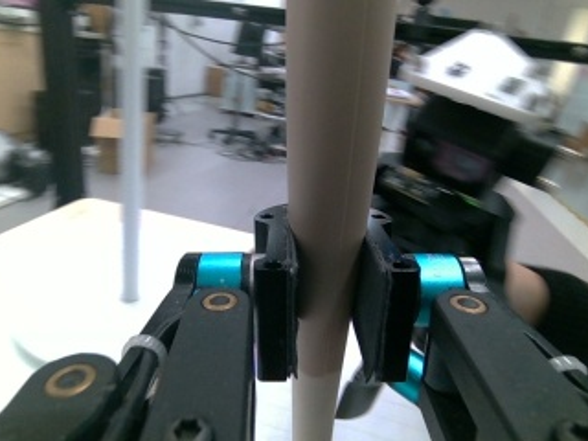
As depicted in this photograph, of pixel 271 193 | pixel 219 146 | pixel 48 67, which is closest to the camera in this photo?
pixel 48 67

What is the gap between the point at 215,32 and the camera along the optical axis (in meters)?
3.88

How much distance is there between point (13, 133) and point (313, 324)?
336.0 cm

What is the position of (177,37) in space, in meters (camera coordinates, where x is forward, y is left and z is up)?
(4.027, 1.199, 1.871)

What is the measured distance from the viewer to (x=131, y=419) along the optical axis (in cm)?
5.5

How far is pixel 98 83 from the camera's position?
11.040 ft

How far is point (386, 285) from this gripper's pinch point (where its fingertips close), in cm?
3.5

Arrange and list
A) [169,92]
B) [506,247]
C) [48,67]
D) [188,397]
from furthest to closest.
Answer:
1. [169,92]
2. [48,67]
3. [506,247]
4. [188,397]

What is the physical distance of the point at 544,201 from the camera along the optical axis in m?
3.48

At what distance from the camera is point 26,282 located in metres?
0.42

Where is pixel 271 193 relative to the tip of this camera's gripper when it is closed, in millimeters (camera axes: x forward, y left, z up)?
(2564, 164, 186)

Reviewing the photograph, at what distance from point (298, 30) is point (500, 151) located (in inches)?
4.99

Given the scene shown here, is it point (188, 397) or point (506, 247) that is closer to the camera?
point (188, 397)

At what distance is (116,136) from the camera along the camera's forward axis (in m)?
2.34

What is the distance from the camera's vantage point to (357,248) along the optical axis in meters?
0.10

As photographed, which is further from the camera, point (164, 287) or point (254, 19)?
point (254, 19)

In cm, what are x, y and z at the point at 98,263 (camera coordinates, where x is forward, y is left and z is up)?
(45.7, 22.9, -5.0)

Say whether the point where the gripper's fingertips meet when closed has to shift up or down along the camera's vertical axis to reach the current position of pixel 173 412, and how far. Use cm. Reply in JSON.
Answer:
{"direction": "down", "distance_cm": 1.7}

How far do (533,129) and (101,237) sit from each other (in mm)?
521

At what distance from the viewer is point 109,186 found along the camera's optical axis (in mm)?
2321

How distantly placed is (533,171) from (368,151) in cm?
13.1

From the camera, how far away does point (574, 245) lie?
2650 mm

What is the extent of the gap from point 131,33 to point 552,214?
362.0 centimetres

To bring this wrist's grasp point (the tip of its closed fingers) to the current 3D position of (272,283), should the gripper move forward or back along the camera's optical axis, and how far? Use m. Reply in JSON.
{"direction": "back", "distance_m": 0.032}

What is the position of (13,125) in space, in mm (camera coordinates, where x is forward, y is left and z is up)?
(2729, 1979, 668)

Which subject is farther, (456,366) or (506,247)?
(506,247)

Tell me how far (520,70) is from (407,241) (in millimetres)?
88
